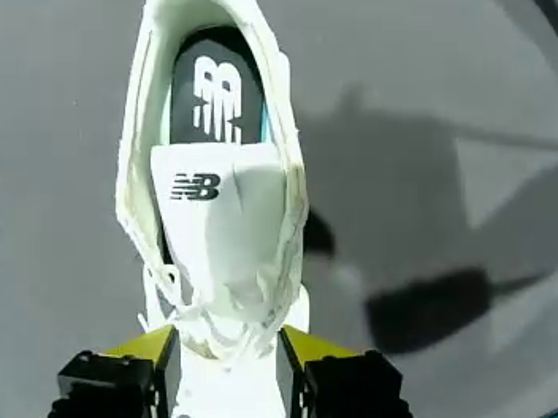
Input: Is the white sneaker at pixel (216, 209) nearer to the point the photo was taken from than pixel (65, 157)?
A: Yes B: No
Output: A: Yes
Input: how far away is pixel (29, 27) from the camera in this shot
A: 6.8 cm B: 12.0 cm C: 37.3 cm D: 21.1 cm
Output: D: 21.1 cm
Input: What depth would a depth sensor at the camera report for pixel (428, 189)?
A: 24.4 cm B: 52.3 cm C: 111.9 cm
Output: A: 24.4 cm
Input: From this vantage point, how far off is pixel (482, 398)?
A: 26.3 cm B: 48.8 cm
Output: A: 26.3 cm
Input: What's the camera depth reading for pixel (387, 225)?
A: 52.2 cm B: 24.3 cm
Output: B: 24.3 cm
